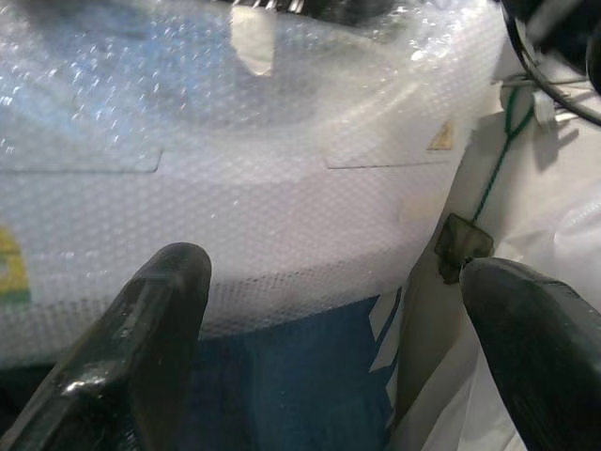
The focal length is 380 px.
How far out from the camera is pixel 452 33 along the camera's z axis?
347mm

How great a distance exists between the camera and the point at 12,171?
235mm

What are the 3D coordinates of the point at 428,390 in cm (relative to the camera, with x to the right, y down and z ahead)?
(20.0, 26.3, 60.8)

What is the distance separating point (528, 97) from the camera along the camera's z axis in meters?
0.426

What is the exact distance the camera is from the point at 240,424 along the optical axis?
1.375 ft

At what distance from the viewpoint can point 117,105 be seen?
247 mm

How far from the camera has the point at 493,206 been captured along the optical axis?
0.490m

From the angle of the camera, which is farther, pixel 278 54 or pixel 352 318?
pixel 352 318

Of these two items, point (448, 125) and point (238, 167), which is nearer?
point (238, 167)

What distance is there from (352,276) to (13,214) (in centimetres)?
31.9

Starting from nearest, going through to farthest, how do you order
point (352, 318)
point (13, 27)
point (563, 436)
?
point (563, 436)
point (13, 27)
point (352, 318)

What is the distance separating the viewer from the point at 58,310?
291mm

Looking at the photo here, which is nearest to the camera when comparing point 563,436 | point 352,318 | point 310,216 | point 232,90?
point 563,436

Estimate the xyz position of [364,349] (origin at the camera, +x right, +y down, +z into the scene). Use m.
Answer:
(0.082, 0.168, 0.516)

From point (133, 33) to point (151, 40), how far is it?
0.011 m

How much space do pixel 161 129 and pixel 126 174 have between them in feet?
0.130

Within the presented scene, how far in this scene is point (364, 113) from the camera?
0.345 m

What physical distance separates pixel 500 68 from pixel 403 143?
0.143 m

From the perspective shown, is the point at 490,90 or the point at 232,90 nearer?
the point at 232,90

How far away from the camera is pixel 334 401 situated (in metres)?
0.498

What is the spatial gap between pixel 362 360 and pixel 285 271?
8.73 inches

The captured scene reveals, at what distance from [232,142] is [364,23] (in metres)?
0.155

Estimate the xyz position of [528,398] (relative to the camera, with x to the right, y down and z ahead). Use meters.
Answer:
(0.042, 0.033, 0.072)
